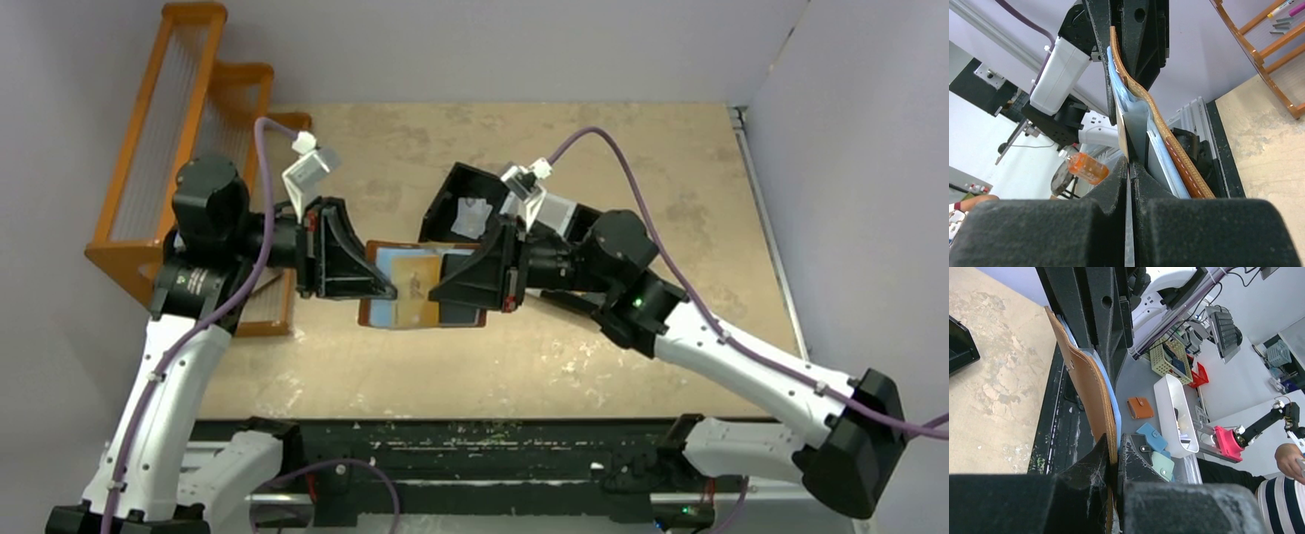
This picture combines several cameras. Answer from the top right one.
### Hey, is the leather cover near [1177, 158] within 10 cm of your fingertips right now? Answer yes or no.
Yes.

